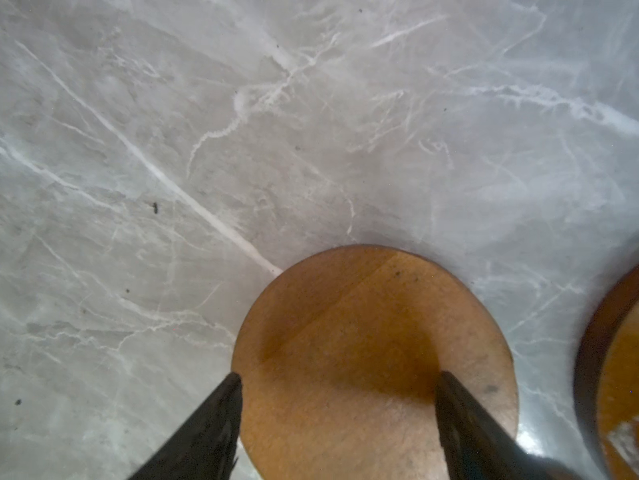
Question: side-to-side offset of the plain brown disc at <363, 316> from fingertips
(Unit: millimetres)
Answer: right: 10 mm

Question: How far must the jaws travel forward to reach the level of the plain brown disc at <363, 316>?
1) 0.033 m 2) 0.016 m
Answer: 2)

